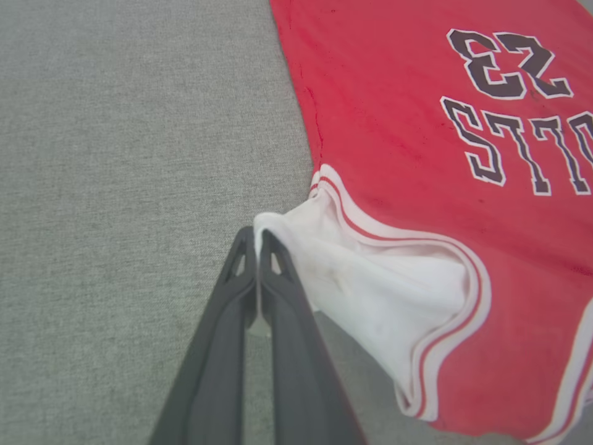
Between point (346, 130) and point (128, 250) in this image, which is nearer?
point (128, 250)

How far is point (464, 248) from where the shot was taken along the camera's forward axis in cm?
17.3

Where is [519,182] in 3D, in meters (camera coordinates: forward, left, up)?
(0.200, -0.142, 0.026)

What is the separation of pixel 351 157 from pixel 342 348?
11.0 cm

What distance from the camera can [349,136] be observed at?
7.73 inches

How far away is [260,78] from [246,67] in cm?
1.6

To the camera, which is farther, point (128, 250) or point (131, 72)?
point (131, 72)

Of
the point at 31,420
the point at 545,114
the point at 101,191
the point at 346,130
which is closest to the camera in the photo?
the point at 31,420

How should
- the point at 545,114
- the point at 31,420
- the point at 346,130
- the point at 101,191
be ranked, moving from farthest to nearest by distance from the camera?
the point at 545,114 → the point at 346,130 → the point at 101,191 → the point at 31,420

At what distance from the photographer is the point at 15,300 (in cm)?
13.5

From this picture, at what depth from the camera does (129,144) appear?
0.174 metres

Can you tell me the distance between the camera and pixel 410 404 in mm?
137

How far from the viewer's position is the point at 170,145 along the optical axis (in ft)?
0.582

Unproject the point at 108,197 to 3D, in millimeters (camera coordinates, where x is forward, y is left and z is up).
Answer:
(160, 105, 14)

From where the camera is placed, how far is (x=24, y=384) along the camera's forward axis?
12.5 cm

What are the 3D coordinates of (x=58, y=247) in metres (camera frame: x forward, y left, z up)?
(0.147, 0.124, -0.013)

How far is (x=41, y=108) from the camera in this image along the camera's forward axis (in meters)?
0.180

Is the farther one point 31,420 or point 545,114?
point 545,114

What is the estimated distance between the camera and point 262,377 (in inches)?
5.62

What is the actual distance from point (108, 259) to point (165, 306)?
0.039m

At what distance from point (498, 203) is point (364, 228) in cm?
9.1

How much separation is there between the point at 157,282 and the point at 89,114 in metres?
0.123

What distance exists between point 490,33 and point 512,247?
20.3cm
